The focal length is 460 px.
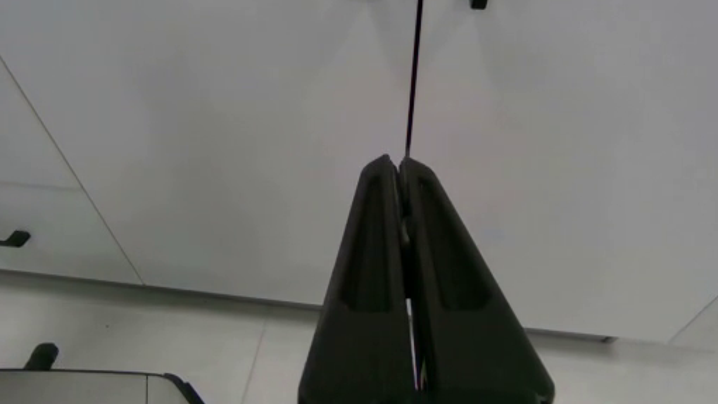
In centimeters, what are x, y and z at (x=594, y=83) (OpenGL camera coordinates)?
(19.1, 9.6, -36.2)

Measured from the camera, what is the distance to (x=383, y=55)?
1.203ft

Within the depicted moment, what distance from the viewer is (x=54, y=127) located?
0.489m

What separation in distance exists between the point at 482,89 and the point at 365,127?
0.368 feet

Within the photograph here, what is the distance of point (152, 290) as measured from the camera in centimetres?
79.9

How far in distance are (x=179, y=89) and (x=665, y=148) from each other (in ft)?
1.468

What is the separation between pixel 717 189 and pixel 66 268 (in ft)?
2.940

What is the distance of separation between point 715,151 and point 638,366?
1.457ft

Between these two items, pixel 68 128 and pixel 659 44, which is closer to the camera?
pixel 659 44

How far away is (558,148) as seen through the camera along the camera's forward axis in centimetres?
42.0

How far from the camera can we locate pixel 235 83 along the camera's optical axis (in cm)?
40.9

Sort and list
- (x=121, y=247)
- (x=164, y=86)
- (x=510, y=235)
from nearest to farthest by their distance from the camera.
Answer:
(x=164, y=86) → (x=510, y=235) → (x=121, y=247)

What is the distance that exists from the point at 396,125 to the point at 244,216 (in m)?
0.243

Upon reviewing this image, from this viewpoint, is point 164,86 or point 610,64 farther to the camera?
point 164,86

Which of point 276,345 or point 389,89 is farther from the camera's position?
point 276,345

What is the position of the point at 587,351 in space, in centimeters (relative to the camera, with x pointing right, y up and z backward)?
(36.1, -23.6, -72.2)

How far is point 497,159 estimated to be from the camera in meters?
0.440

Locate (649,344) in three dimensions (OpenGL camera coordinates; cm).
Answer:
(46.5, -22.8, -72.8)

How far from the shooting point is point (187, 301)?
2.580 ft

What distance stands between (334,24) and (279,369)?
21.57 inches

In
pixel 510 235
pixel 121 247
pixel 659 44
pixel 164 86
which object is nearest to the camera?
pixel 659 44

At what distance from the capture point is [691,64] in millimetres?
338

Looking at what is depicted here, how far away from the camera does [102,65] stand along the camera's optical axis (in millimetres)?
414
